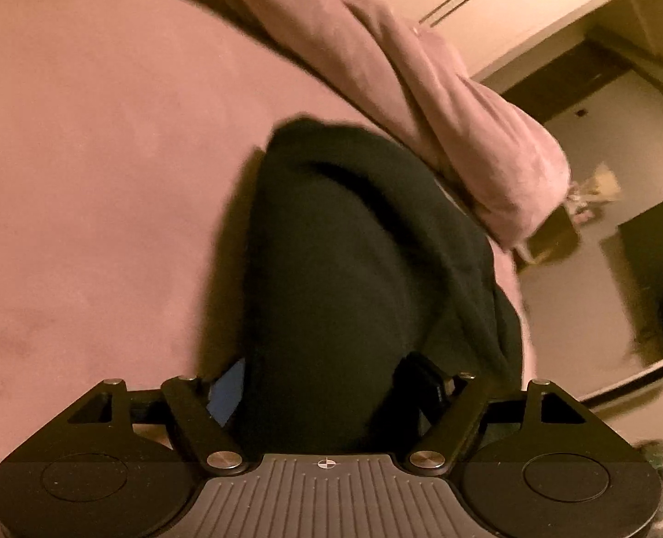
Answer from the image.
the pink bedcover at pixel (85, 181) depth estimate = 180 millimeters.
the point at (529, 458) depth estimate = 53 millimeters.
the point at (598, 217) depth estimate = 1657 millimeters.
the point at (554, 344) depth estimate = 1614 millimeters.
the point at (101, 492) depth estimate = 40 millimeters.
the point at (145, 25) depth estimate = 283 millimeters.
